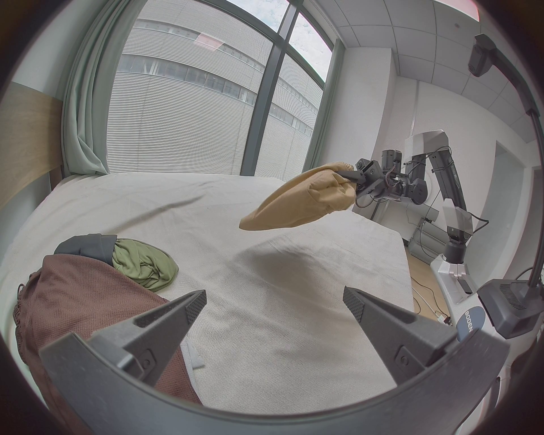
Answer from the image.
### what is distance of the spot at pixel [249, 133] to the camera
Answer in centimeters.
140.9 centimeters

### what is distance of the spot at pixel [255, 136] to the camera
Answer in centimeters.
138.7 centimeters

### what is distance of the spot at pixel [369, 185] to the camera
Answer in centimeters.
29.9 centimeters

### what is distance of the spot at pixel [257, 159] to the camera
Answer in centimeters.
156.7 centimeters

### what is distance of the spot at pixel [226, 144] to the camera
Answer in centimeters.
127.7 centimeters

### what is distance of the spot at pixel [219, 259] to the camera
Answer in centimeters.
31.6 centimeters

